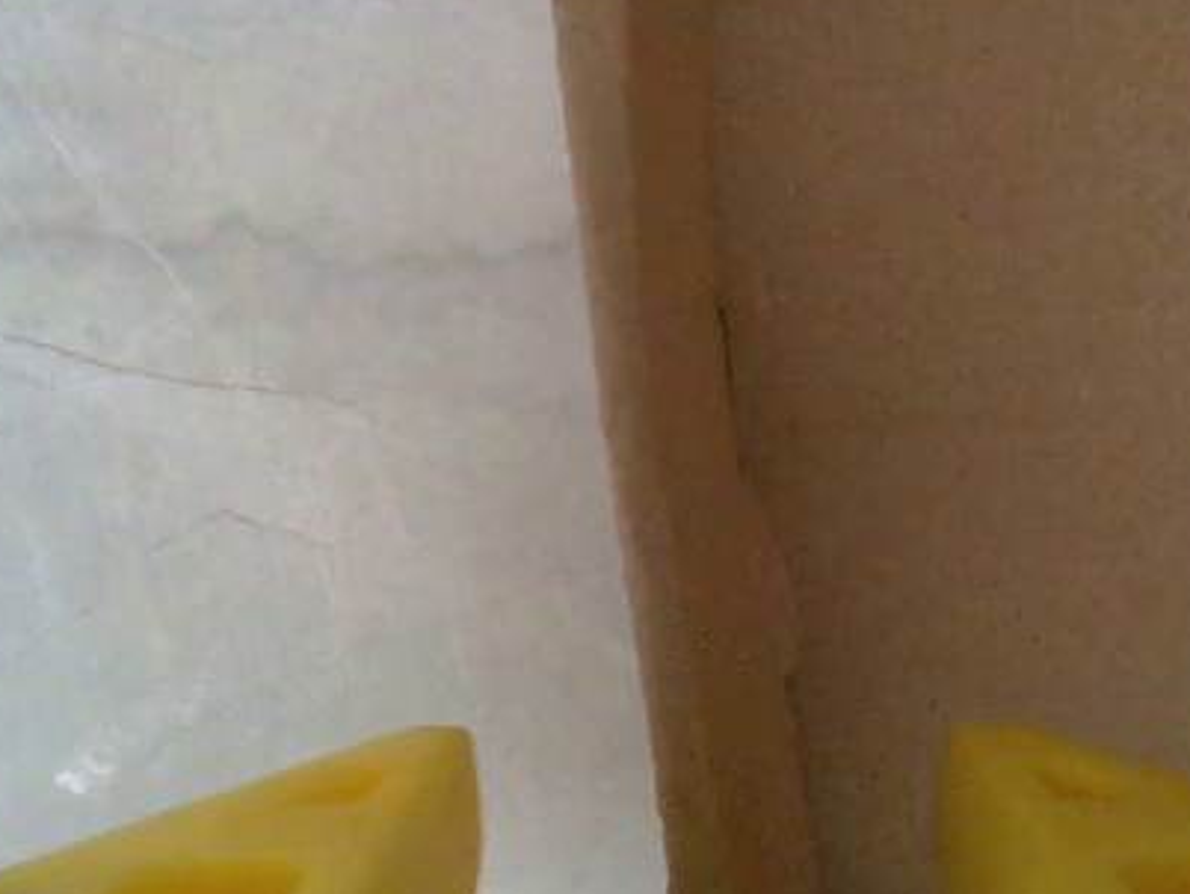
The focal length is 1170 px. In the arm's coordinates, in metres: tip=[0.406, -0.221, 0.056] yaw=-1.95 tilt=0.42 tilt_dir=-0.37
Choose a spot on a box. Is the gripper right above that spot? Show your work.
Box: pixel (1111, 45)
Going straight down, the gripper lands at: (705, 656)
Gap right in the image ≈ 0.042 m
Gap up in the image ≈ 0.065 m
Image right, in the arm's axes = (cos(yaw), sin(yaw)) = (cos(-1.95), sin(-1.95)) = (-0.370, -0.929)
Image up, in the arm's axes = (-sin(yaw), cos(yaw)) = (0.929, -0.370)
Move = gap right × image right + gap up × image up = 0.042 × (-0.370, -0.929) + 0.065 × (0.929, -0.370) = (0.045, -0.063) m
Goal = tip + move = (0.406, -0.221) + (0.045, -0.063) = (0.451, -0.284) m
Distance to move = √(0.045² + (-0.063)²) = 0.077 m
Lined up (within 0.02 m)? 0.077 ≥ 0.02, so no
